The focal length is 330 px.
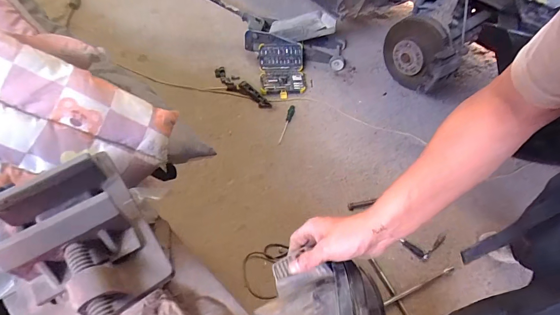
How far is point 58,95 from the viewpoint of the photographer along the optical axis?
23.01 inches

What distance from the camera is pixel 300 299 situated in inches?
15.86

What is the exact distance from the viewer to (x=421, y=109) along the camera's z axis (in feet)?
5.958

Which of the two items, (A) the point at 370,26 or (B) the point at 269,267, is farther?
(A) the point at 370,26

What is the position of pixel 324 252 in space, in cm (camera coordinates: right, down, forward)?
(5.5, 11.6, 40.7)

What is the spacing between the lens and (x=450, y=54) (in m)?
1.350

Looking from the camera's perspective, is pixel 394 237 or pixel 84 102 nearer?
pixel 394 237

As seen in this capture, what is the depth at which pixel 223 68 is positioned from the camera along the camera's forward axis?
6.392 ft

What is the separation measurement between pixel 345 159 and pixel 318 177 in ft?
0.557

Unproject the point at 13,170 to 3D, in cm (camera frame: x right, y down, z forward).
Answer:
(-46.9, 2.3, 58.8)

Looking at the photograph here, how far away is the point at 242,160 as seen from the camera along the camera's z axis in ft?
5.165

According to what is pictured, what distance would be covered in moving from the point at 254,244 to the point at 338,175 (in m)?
0.493

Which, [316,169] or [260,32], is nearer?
[316,169]

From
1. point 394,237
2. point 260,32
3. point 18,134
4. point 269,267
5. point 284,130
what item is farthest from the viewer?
point 260,32

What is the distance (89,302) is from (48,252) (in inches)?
3.65

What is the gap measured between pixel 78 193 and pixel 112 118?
6.78 inches

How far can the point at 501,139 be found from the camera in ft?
1.288

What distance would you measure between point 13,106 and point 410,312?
50.76 inches

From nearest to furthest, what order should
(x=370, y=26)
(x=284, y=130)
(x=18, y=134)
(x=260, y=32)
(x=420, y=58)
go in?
(x=18, y=134) → (x=420, y=58) → (x=284, y=130) → (x=260, y=32) → (x=370, y=26)

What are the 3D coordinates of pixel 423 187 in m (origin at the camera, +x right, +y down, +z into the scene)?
(0.172, 0.035, 0.400)

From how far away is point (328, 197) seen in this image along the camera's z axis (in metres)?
1.470

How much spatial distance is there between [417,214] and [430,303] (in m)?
1.009

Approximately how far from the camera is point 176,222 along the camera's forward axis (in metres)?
1.327
